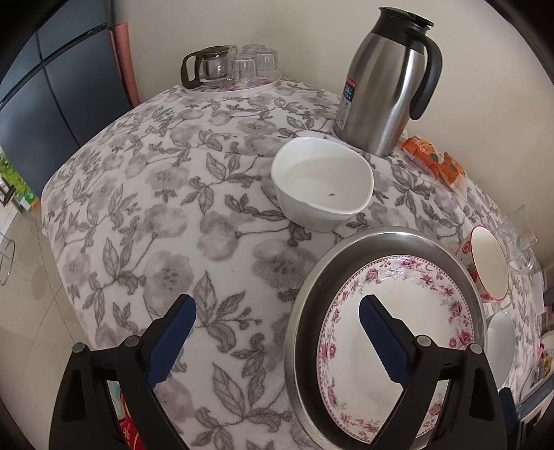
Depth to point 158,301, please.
7.7 inches
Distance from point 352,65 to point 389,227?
10.5 inches
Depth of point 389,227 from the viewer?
7.6 inches
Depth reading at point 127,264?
8.3 inches
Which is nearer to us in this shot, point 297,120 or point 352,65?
point 352,65
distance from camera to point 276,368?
6.9 inches
